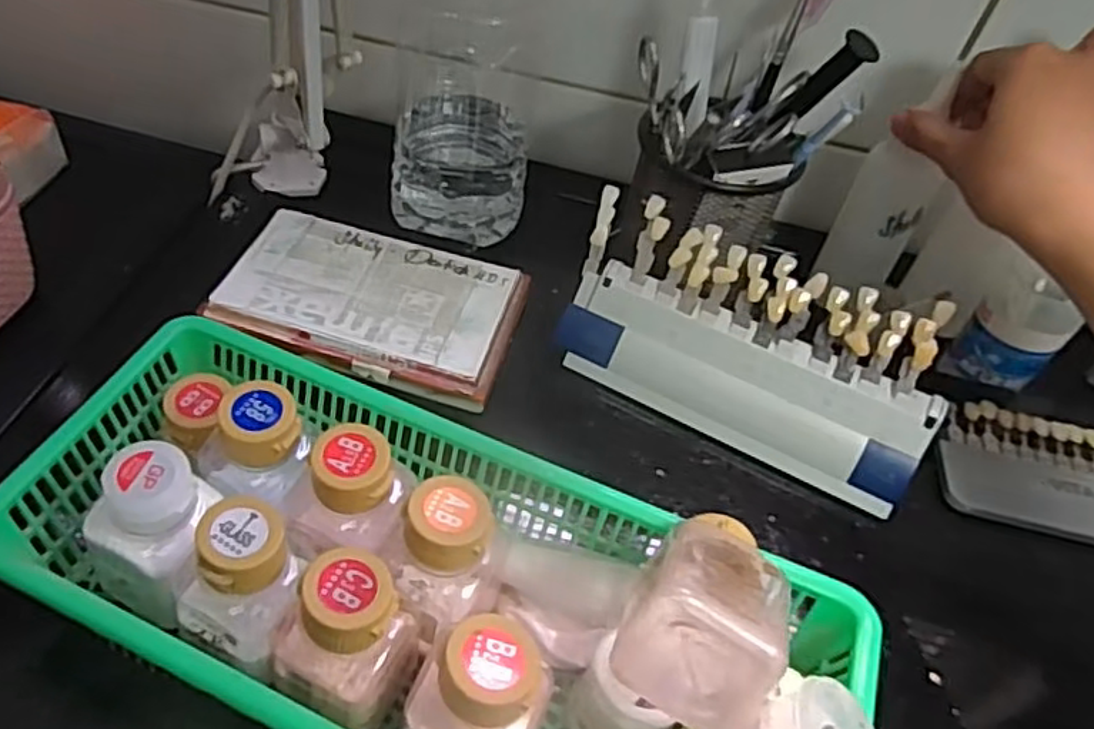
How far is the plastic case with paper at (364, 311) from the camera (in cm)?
43.6
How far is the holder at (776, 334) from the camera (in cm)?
40.0
